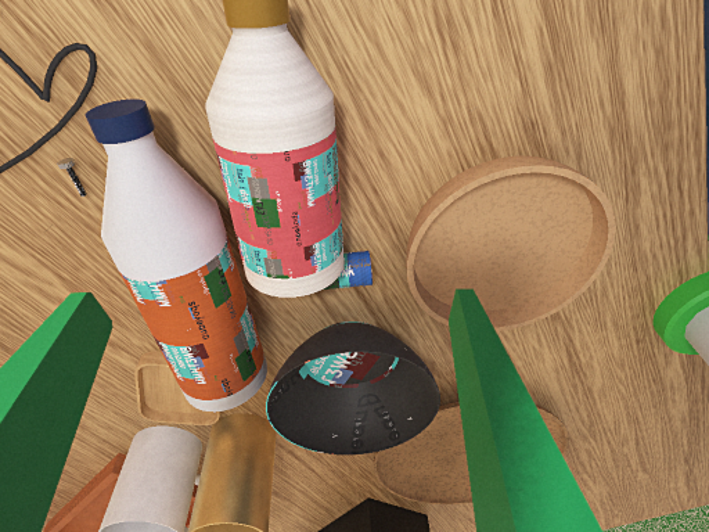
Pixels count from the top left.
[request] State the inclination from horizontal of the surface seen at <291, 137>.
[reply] 21°.
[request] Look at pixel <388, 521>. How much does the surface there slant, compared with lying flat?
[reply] 90°.
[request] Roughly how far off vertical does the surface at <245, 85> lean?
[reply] 53°.
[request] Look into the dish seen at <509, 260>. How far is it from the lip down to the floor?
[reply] 1.8 centimetres.
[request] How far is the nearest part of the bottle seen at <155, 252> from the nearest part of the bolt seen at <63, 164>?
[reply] 2.9 centimetres.
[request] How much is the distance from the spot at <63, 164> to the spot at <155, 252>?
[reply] 9.3 centimetres.
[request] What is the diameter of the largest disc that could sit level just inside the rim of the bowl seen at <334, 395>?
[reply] 13.9 centimetres.
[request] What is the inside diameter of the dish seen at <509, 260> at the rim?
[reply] 14.0 centimetres.
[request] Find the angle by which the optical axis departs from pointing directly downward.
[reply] 38°.
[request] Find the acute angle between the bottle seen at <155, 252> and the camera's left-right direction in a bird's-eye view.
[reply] 85°.
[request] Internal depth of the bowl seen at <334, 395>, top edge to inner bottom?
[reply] 5.6 centimetres.
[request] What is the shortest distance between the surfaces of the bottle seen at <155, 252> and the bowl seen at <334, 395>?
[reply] 0.8 centimetres.
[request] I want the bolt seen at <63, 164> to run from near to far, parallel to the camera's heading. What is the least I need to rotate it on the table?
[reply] 2°.
